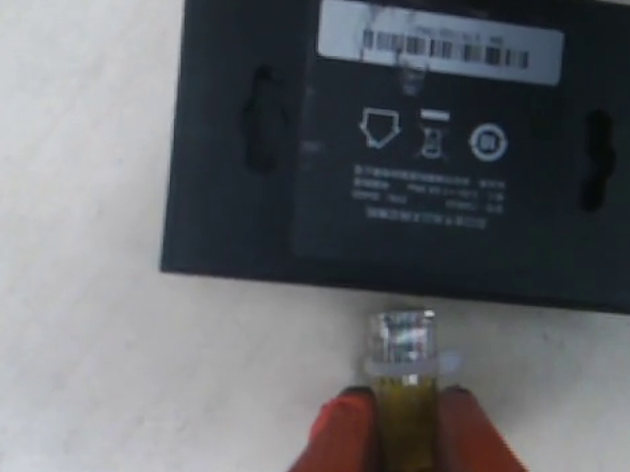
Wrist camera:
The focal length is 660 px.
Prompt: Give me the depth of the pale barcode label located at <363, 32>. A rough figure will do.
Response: 10 cm, roughly.

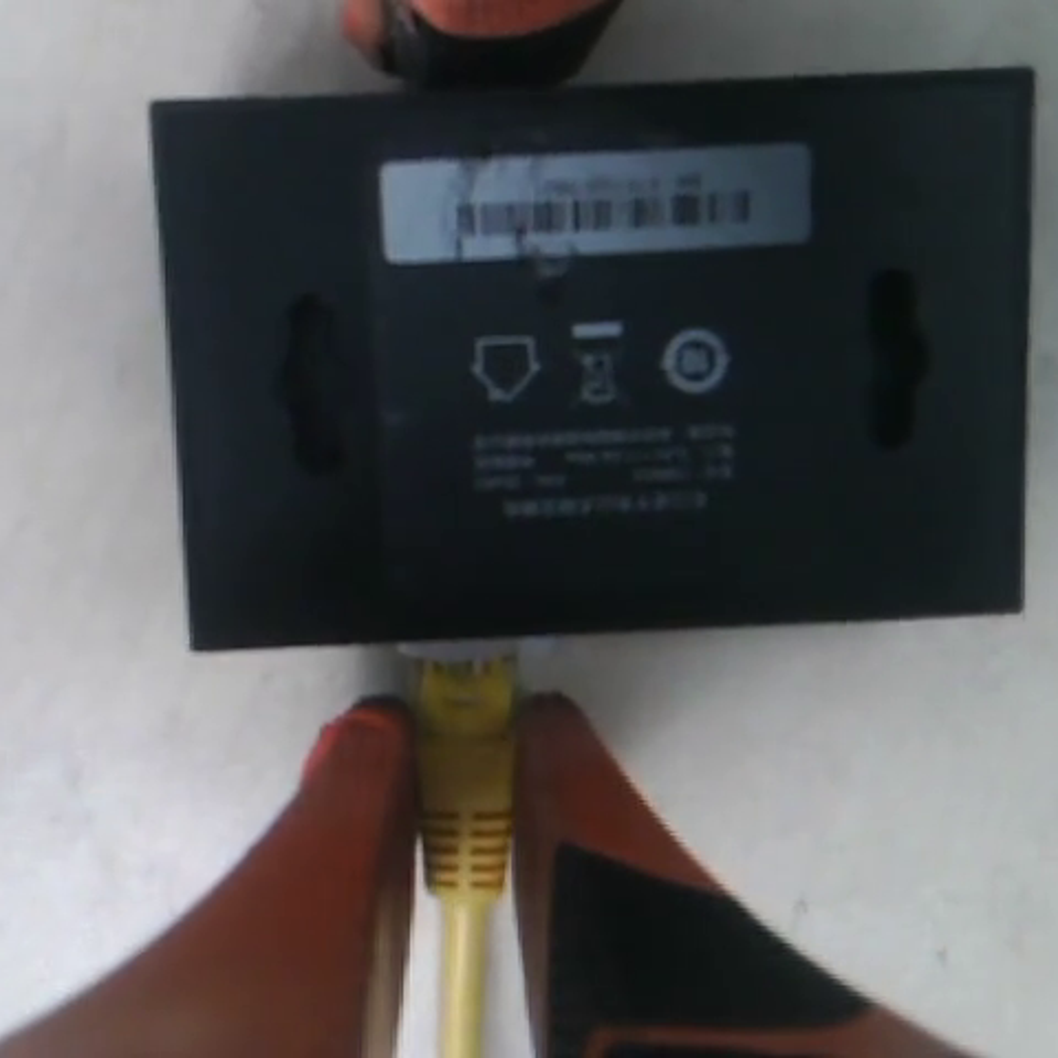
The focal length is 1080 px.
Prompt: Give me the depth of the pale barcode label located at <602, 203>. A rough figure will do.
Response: 9 cm, roughly.

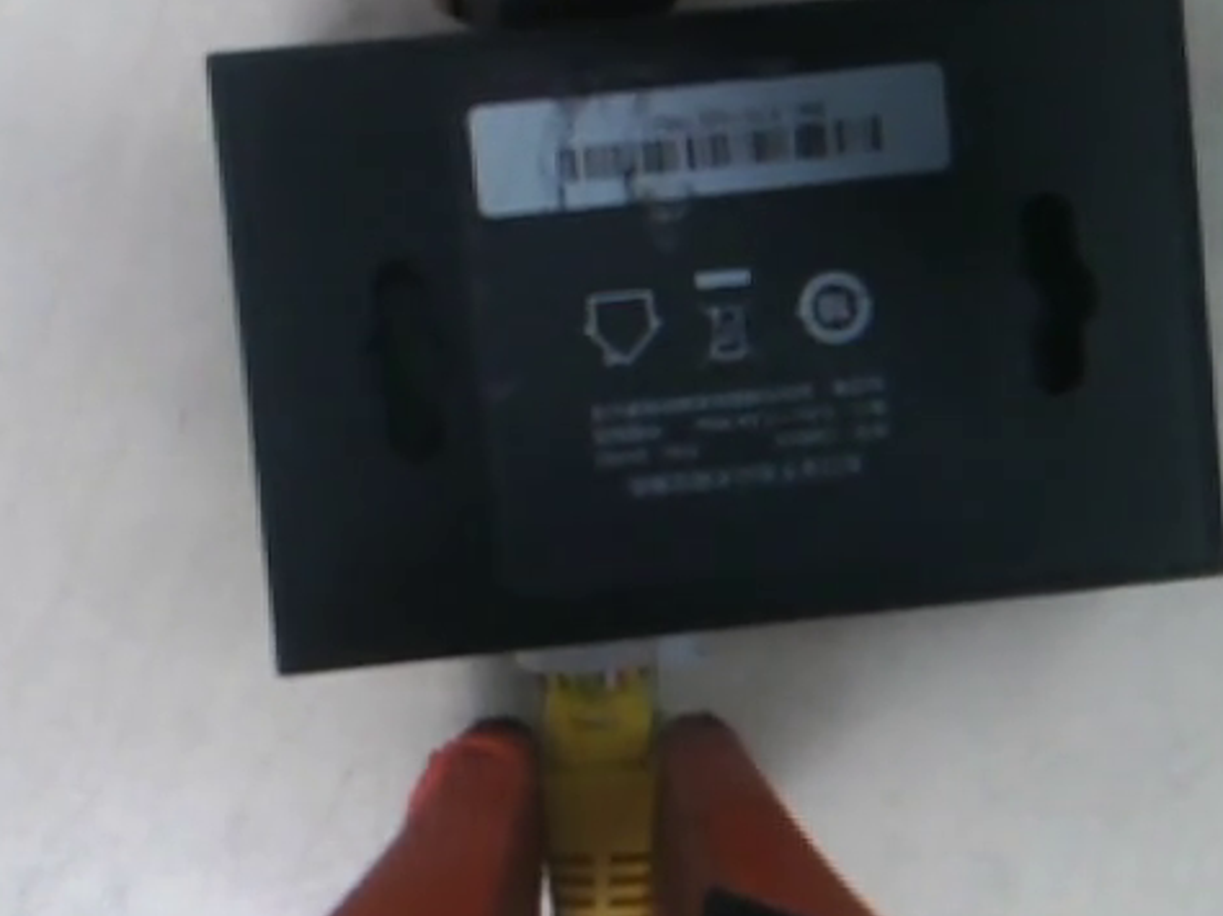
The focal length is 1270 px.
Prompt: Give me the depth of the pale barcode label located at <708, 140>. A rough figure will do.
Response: 10 cm, roughly.

